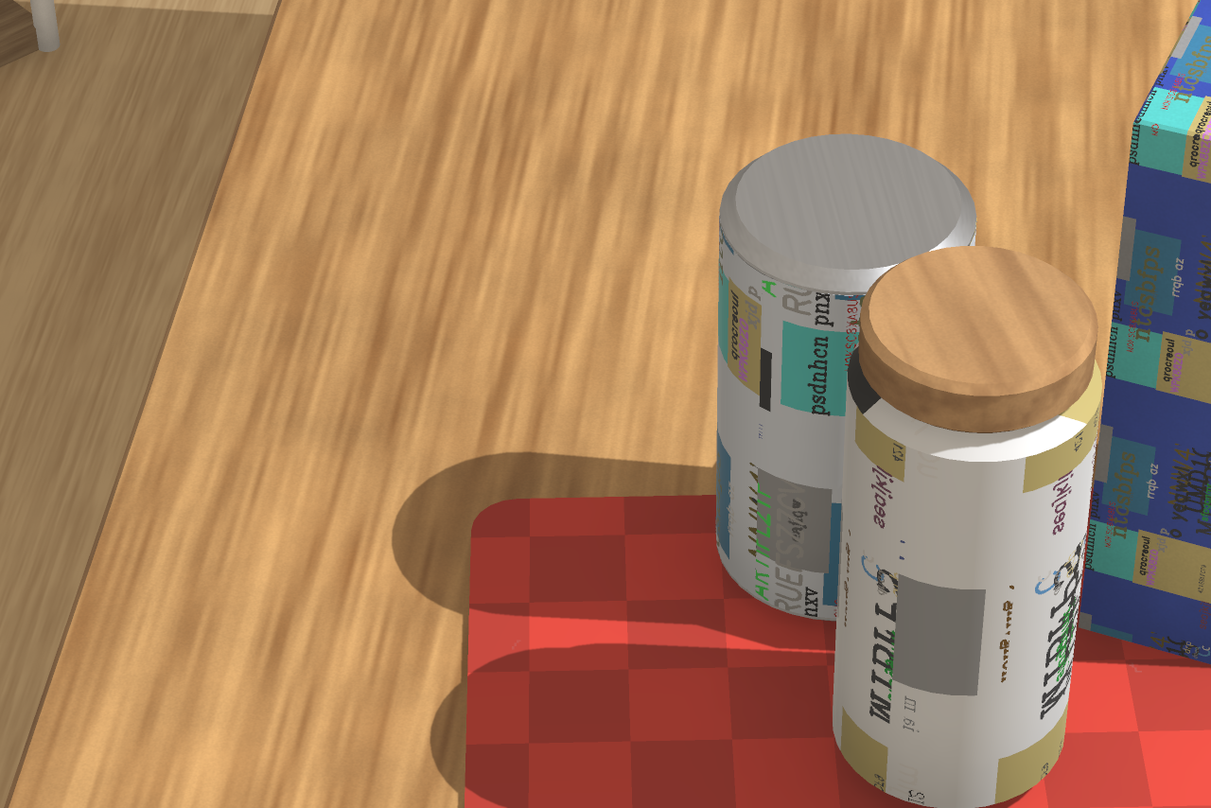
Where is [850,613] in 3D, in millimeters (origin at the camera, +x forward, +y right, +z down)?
(838, 61, 52)

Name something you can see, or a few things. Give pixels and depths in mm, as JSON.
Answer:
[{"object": "jar", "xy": [963, 524], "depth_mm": 793}]

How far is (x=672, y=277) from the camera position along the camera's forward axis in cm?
103.9

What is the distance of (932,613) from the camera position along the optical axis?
32.05 inches

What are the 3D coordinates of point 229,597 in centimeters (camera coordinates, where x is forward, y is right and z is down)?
(93.2, -10.4, 5.4)

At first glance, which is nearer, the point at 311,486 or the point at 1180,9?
the point at 311,486

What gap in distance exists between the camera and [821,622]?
3.012ft

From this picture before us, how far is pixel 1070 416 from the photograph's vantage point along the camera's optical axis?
2.585 ft

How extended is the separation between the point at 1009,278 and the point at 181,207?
1436 millimetres

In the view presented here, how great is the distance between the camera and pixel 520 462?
0.974 meters

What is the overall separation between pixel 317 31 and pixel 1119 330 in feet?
1.285

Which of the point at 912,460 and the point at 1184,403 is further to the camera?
the point at 1184,403

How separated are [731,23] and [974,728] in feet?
1.234

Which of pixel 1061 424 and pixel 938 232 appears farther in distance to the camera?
pixel 938 232

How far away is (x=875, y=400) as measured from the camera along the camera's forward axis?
79.3cm

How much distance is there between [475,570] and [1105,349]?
0.210 m

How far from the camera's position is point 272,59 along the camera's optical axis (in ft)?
3.716

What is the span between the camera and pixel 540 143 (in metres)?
1.094
